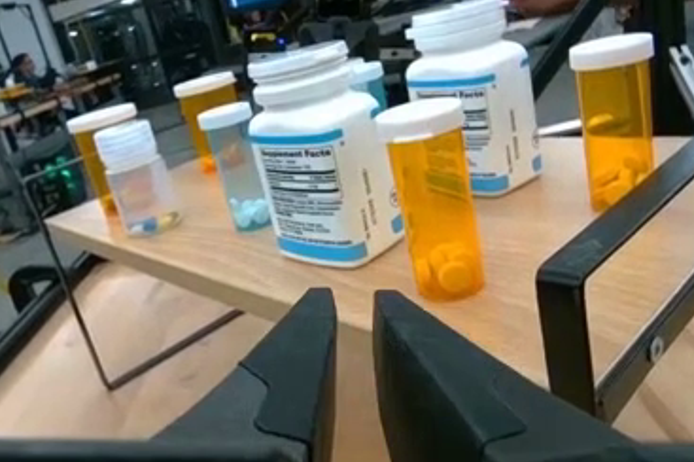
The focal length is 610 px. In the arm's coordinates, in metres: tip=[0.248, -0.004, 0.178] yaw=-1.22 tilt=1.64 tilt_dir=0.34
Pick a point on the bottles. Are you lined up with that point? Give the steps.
Bottles: pixel (326, 177)
Where the gripper would land if lowered vertically: below the picture
Error right in the picture ≈ 0.002 m
Error up in the picture ≈ 0.127 m
Picture right, in the arm's axes = (cos(yaw), sin(yaw)) = (cos(-1.22), sin(-1.22)) = (0.344, -0.939)
Picture up, in the arm's axes = (-sin(yaw), cos(yaw)) = (0.939, 0.344)
Move = error right · picture right + error up · picture up = 0.002 · (0.344, -0.939) + 0.127 · (0.939, 0.344) = (0.120, 0.042) m
Goal = tip + move = (0.248, -0.004) + (0.120, 0.042) = (0.368, 0.038) m
Length of the move = √(0.120² + 0.042²) = 0.127 m
Lined up (within 0.02 m)? 0.127 ≥ 0.02, so no
